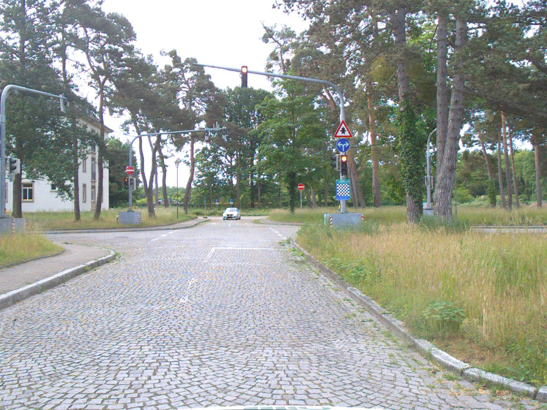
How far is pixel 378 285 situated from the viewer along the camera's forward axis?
9342 mm

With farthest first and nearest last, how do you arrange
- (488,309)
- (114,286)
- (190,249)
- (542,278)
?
(190,249) → (114,286) → (542,278) → (488,309)

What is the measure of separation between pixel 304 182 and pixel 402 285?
45.4 m

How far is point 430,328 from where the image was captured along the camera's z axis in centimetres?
682

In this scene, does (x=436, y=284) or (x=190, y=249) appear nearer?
(x=436, y=284)

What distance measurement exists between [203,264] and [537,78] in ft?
56.5

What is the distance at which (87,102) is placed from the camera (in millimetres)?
38383

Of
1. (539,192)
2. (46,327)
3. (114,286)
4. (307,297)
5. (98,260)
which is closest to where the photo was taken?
(46,327)

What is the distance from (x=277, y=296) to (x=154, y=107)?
38.1 metres

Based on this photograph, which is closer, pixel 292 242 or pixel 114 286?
pixel 114 286

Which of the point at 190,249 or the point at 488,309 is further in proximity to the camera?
the point at 190,249

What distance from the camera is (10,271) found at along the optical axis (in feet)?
41.0

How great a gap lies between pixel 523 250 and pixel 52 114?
33.3m

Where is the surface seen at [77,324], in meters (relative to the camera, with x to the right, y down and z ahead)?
(-2.64, 1.53, 7.37)

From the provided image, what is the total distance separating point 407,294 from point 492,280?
4.16ft

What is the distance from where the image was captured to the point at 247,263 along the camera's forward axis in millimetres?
14751

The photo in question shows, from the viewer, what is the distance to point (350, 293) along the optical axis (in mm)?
10475

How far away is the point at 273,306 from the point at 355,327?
1.58 meters

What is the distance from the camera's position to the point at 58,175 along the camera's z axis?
33.8 metres

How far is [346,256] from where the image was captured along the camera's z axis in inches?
549

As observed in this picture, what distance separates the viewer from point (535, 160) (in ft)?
241

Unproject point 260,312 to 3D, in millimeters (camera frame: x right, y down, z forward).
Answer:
(-193, 1493, 8038)

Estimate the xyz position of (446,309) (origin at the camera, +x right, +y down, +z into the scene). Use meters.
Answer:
(2.07, 1.20, 6.69)
